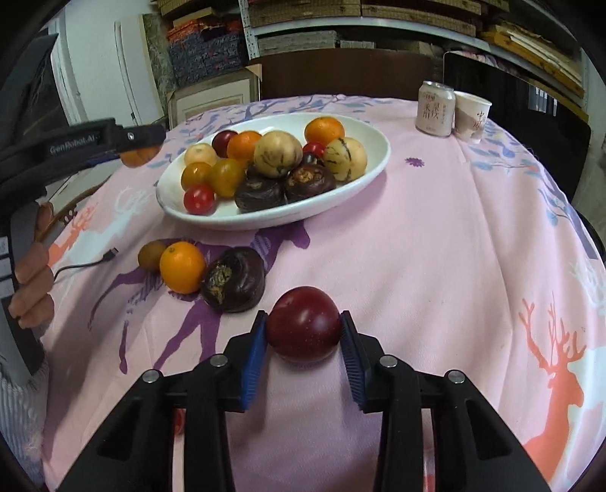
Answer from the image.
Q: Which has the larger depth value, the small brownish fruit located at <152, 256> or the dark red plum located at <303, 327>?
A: small brownish fruit
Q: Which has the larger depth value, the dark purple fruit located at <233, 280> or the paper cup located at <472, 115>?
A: paper cup
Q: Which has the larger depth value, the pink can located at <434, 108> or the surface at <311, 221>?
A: pink can located at <434, 108>
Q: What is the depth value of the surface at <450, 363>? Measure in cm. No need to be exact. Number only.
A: 11
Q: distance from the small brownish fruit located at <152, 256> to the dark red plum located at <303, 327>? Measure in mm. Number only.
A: 145
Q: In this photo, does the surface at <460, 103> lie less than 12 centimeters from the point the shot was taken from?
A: no
